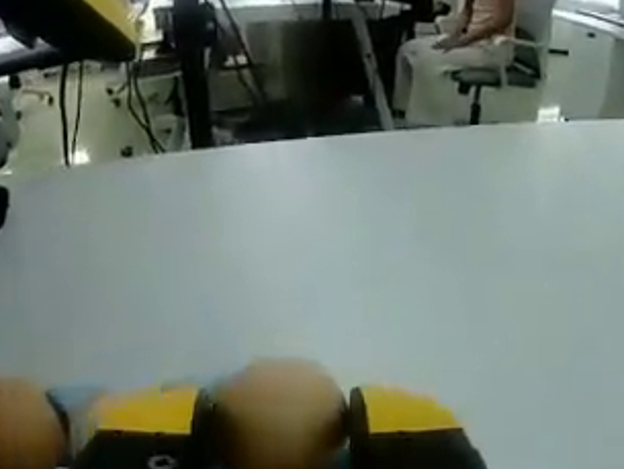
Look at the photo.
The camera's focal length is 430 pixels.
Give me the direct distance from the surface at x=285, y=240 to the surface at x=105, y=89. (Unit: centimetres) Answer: 338.4
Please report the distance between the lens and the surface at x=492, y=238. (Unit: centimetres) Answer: 27.7
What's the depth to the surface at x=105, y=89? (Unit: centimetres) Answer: 301.0
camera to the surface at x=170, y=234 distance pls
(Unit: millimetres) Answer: 275
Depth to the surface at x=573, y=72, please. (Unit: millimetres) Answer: 2374
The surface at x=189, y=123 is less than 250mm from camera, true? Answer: no
